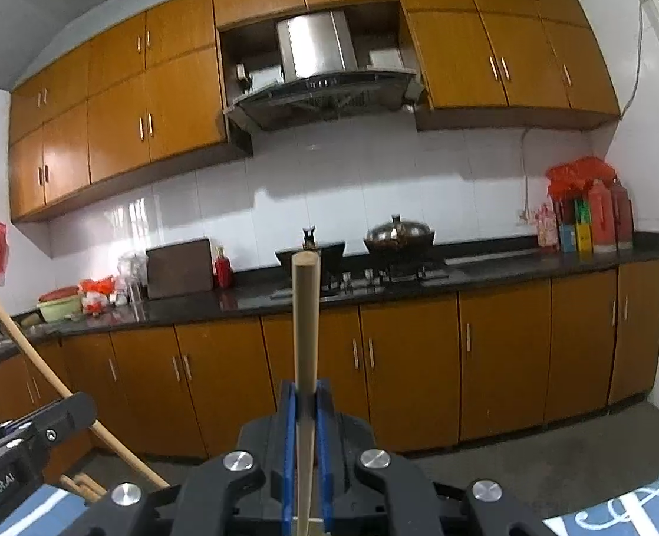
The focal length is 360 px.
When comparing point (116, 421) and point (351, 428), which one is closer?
point (351, 428)

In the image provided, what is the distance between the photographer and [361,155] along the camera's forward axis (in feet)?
5.958

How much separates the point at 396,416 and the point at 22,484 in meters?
1.438

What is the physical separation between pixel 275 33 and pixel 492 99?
3.634ft

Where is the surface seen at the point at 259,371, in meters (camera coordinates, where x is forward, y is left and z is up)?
(1.371, 0.274, -0.406)

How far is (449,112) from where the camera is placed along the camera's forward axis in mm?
1474

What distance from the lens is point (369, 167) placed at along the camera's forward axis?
71.58 inches

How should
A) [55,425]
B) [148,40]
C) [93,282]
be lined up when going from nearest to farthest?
[55,425]
[148,40]
[93,282]

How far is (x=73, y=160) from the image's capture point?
156.4cm

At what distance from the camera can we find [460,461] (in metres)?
1.285

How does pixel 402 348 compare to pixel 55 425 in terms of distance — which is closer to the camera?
pixel 55 425

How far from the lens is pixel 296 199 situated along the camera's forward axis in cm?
186.3

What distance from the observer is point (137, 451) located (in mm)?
1481

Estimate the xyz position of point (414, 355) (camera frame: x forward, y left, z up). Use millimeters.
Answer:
(1322, -326, -328)

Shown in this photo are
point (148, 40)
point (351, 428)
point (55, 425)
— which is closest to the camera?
point (351, 428)

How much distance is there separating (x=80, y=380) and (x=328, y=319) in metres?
1.320

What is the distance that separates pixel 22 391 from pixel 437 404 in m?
1.840

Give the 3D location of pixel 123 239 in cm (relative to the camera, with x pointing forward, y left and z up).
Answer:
(197.5, 126.1, 19.9)

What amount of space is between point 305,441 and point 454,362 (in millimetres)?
1343

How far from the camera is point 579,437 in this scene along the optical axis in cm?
120.1

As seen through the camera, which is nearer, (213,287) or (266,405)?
(266,405)

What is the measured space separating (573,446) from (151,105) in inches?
98.24

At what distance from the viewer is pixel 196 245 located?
6.185ft
